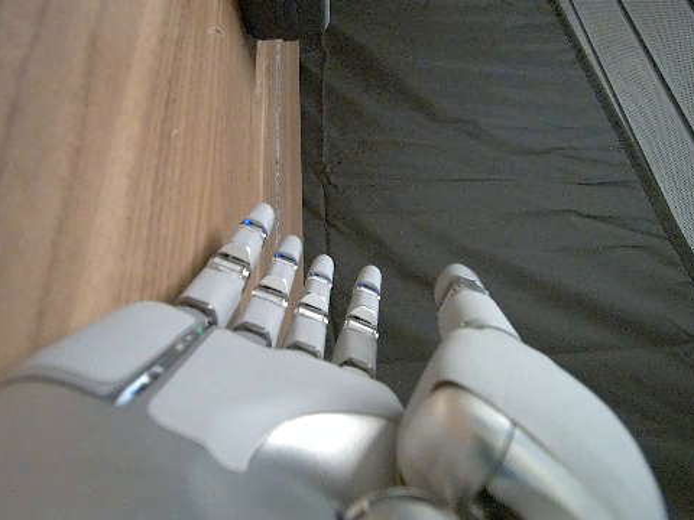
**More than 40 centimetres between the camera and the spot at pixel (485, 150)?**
yes

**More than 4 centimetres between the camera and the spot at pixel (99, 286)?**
yes

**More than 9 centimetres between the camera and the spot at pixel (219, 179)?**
yes

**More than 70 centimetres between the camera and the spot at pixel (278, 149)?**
no

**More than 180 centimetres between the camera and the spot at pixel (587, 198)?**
no

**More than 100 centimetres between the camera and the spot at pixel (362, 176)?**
no

